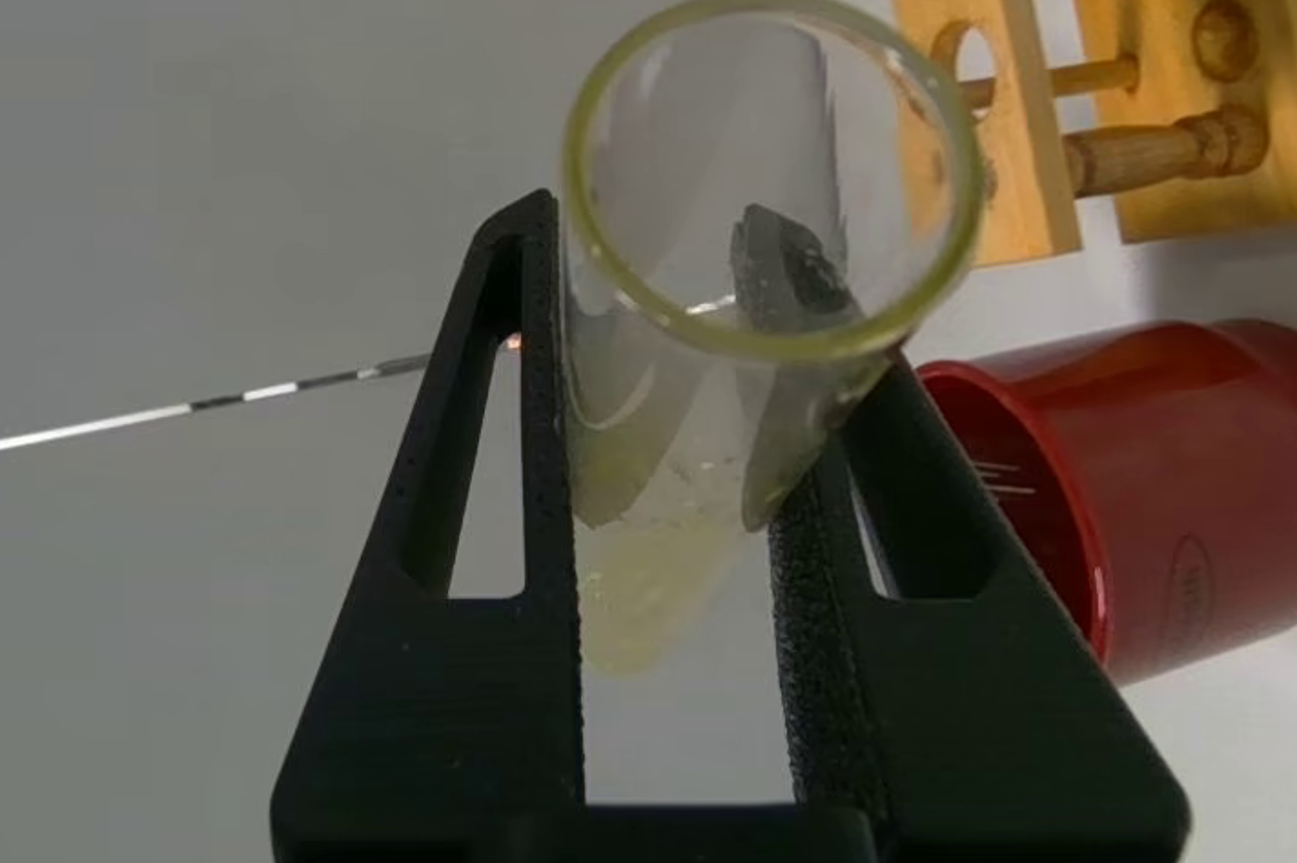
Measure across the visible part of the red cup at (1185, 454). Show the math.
Physical size ~ 7.3 cm
Edge pixels: (1109, 332), (1291, 624)
Apparent size = sqrt((1291 - 1109)**2 + (624 - 332)**2) = 344 px
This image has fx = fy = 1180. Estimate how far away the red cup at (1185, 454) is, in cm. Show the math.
Distance from the camera = focal length * physical size / apparent size = 1180 * 7.3 / 344 = 25.0 cm
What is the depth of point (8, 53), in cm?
40.6
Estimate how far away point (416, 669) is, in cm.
7.7
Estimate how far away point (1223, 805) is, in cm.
33.7
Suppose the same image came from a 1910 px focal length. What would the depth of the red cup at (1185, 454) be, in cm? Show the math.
Distance from the camera = focal length * physical size / apparent size = 1910 * 7.3 / 344 = 40.5 cm
